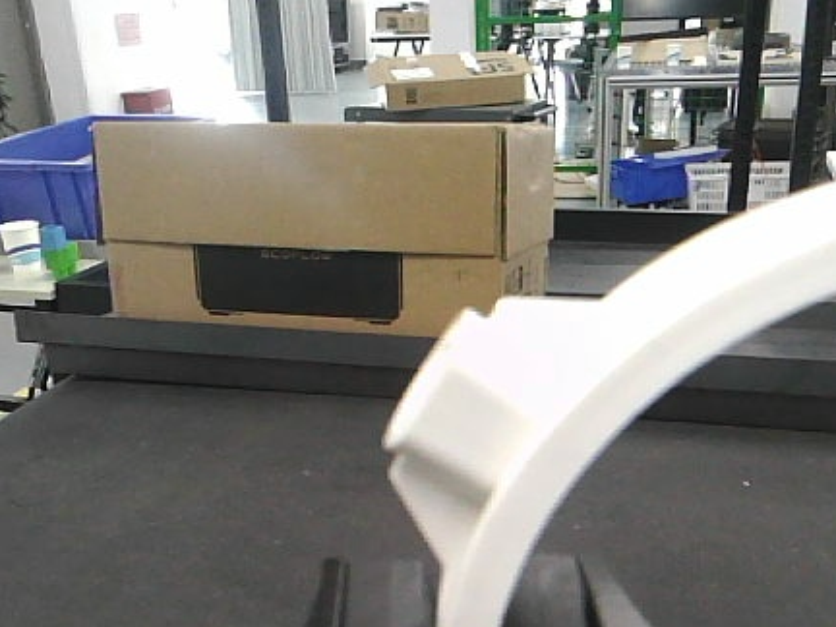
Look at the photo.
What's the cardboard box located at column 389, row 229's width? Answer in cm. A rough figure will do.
21 centimetres
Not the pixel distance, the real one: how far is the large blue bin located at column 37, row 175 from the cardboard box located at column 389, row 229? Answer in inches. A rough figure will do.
38 inches
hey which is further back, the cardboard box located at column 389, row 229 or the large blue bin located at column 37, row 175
the large blue bin
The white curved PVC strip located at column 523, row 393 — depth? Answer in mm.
89 millimetres
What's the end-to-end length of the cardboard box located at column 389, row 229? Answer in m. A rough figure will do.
0.49 metres
